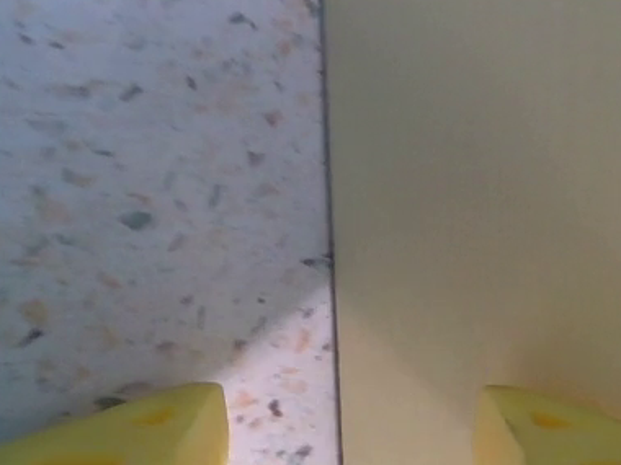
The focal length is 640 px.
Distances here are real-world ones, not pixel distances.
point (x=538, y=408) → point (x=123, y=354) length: 5.7 cm
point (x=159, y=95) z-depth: 9.0 cm
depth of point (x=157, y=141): 9.1 cm
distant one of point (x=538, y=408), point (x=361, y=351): Point (x=361, y=351)
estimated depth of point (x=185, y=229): 9.6 cm
